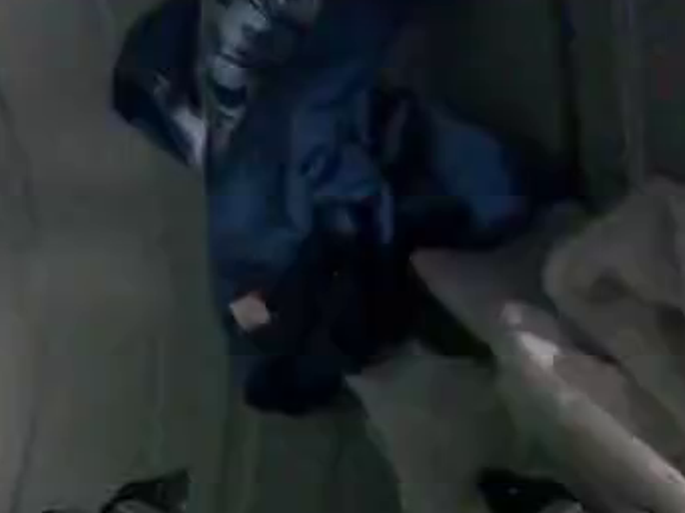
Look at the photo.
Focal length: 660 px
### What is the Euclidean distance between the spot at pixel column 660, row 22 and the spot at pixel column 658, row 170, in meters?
Somewhere around 0.048 meters.

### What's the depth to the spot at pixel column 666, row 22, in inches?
Looks like 8.8 inches.

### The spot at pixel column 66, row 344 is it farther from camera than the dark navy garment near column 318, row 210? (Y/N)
Y

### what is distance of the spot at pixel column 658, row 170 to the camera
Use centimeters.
22.8 centimeters, roughly.

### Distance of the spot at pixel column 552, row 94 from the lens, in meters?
About 0.241 meters.

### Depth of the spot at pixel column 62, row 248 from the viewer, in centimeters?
About 34.0 centimeters from the camera.

